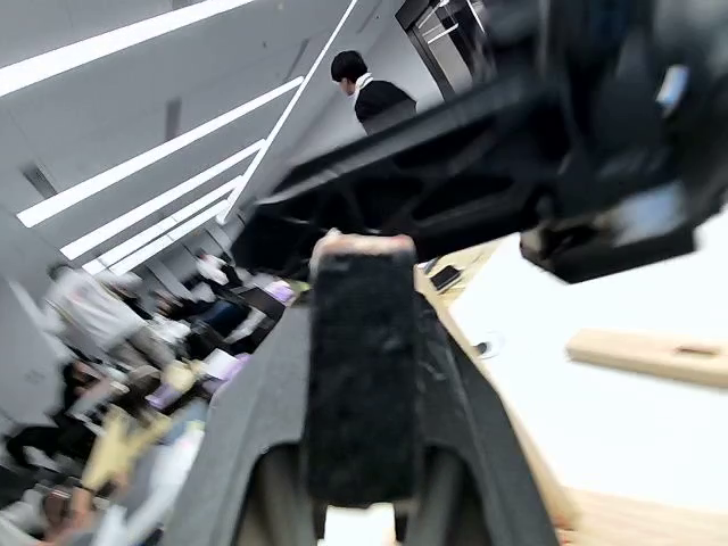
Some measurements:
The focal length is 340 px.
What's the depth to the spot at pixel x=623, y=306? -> 16.0 inches
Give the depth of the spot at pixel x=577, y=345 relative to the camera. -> 14.9 inches
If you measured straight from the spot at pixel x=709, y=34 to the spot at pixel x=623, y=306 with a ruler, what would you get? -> 16.2 inches
